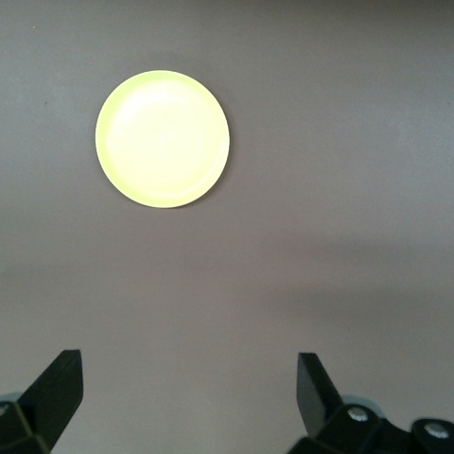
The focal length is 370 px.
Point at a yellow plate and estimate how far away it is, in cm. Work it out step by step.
Location: (162, 128)
Edges: (162, 71), (162, 207)
Size in pixels = 207 - 71 = 136 px
Physical size ≈ 18.6 cm
Depth = focal length * physical size / size in pixels = 370 * 18.6 / 136 = 50.6 cm
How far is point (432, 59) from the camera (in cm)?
49.9
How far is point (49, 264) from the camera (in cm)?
55.9
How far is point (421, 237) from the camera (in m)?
0.543
